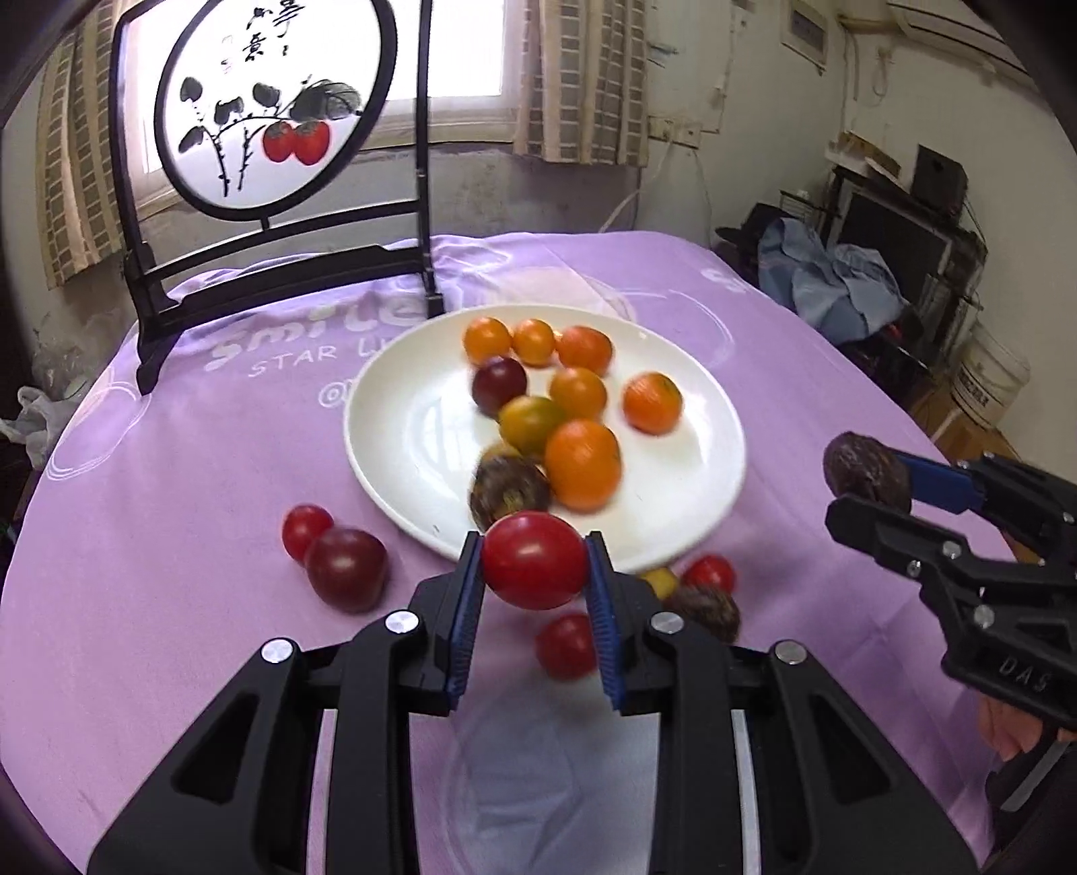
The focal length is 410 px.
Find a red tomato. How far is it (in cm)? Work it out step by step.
Location: (532, 557)
Edge pixels: (480, 560), (587, 560)
Span in the image = 587 - 480 = 107 px
Real span ≈ 2.9 cm
Depth = focal length × real span / span in the image = 410 × 2.9 / 107 = 11.1 cm
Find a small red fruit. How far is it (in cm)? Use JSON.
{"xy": [311, 134], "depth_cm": 25.9}
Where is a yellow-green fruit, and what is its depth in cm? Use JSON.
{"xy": [667, 581], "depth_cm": 18.3}
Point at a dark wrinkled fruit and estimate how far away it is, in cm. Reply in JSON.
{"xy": [861, 466], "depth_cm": 10.7}
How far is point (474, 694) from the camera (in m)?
0.159
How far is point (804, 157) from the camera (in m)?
0.995
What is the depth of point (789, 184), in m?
1.063
